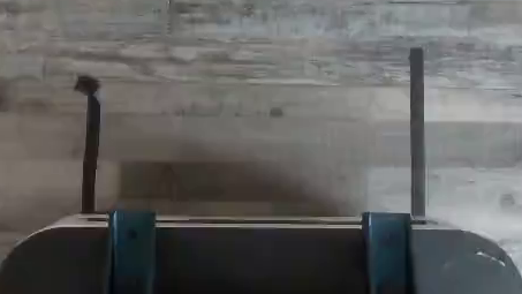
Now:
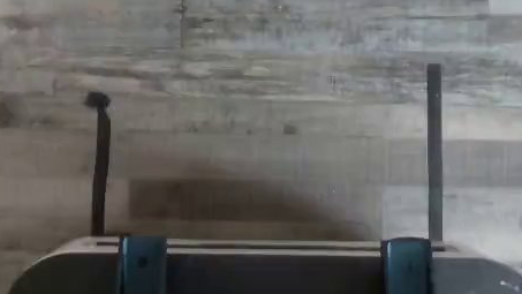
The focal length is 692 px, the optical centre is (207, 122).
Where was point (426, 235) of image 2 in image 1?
[409, 212]
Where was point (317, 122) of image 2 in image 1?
[303, 105]
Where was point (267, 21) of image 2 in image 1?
[254, 6]
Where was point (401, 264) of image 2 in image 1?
[382, 236]
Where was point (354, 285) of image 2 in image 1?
[337, 256]
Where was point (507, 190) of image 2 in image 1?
[487, 170]
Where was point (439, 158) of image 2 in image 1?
[421, 139]
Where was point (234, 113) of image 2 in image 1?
[221, 96]
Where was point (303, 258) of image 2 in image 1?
[288, 231]
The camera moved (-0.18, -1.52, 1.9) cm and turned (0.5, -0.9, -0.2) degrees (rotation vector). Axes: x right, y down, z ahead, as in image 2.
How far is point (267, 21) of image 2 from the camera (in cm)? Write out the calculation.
Same point in image 1: (254, 6)
Lens distortion: small
Corrected for the turn = (254, 6) rotated by (-0.5, 0.9, 0.2) degrees = (265, 12)
Shift in y = 12 − 21 = -9 px, too small to triangulate
Estimated depth ≈ 97.0 cm
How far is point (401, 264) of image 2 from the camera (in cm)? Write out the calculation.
Same point in image 1: (382, 236)
Lens distortion: small
Corrected for the turn = (382, 236) rotated by (-0.5, 0.9, 0.2) degrees = (393, 243)
Shift in y = 243 − 264 = -21 px
Pixels from centre = 243 − 122 = 121 px
Depth = (focal length × move down − pixels from centre × move ahead) ÷ shift = (692 × (-1.52) − 121 × 1.9) ÷ (-21) = (-1051.84 − 229.9) ÷ (-21) = -1281.74 ÷ (-21) = 61.0 cm
